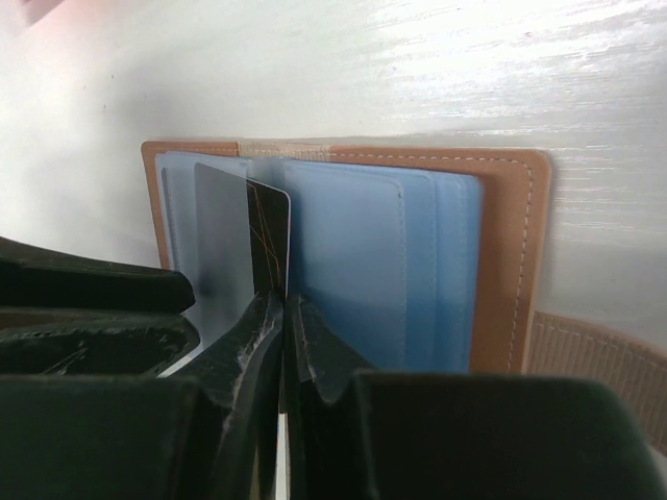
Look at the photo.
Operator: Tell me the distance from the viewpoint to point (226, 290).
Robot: Estimated at 17.5 cm.
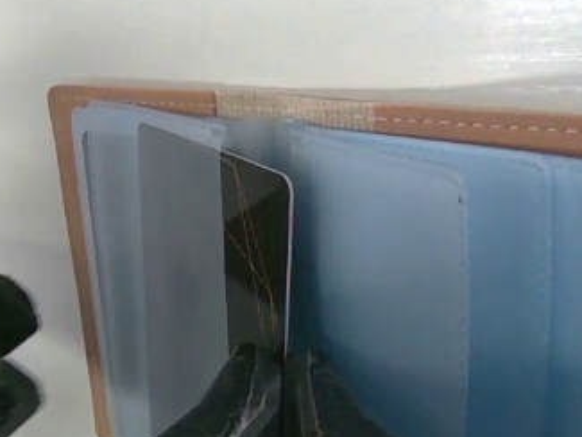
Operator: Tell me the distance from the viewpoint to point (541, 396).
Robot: Estimated at 12.0 cm.
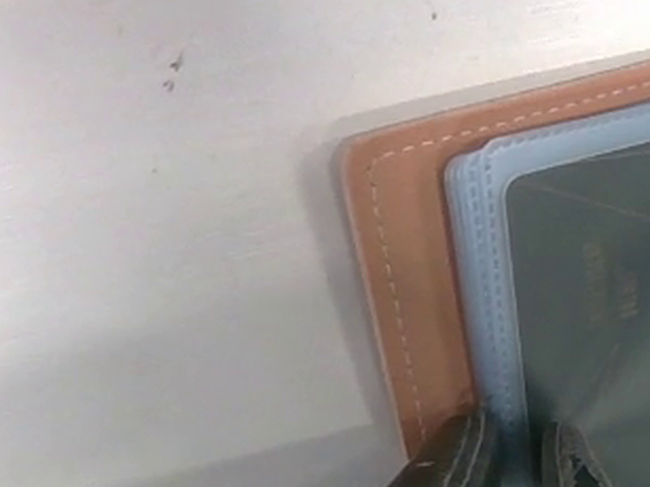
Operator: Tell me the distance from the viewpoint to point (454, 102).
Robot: Estimated at 13.8 cm.
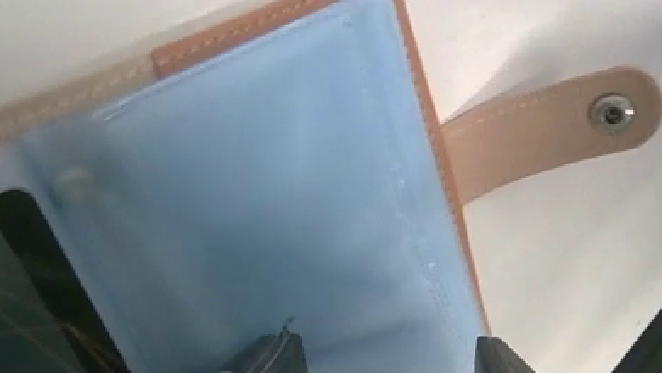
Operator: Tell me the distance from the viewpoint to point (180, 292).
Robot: Estimated at 13.4 cm.
